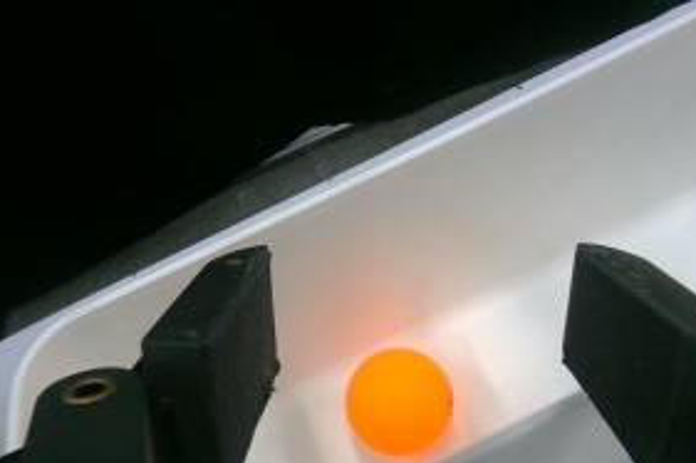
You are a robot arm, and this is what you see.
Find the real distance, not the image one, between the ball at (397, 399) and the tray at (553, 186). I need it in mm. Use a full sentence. Measured point to point, the ball and the tray are 101 mm apart.
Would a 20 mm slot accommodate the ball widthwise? no
